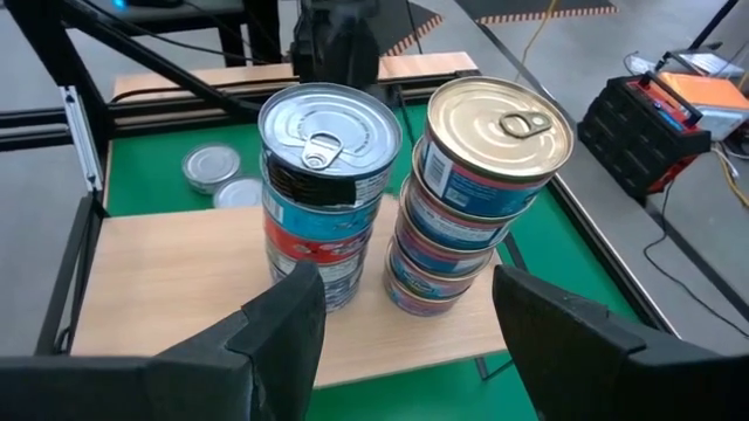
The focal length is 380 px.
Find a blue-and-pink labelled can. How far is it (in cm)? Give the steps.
Pixel: (433, 287)
Endpoints: (390, 260), (464, 291)
Size in the image = sqrt((464 - 390)^2 + (291 - 260)^2) = 80 px
Physical size: about 6.9 cm
Depth = focal length * physical size / size in the image = 380 * 6.9 / 80 = 32.8 cm
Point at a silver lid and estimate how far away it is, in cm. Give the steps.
Pixel: (329, 128)
Endpoints: (260, 129), (399, 129)
Size in the image = 399 - 260 = 139 px
Physical size: about 8.3 cm
Depth = focal length * physical size / size in the image = 380 * 8.3 / 139 = 22.7 cm
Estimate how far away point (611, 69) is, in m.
2.886
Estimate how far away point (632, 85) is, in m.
1.951
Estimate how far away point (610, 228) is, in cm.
189.5
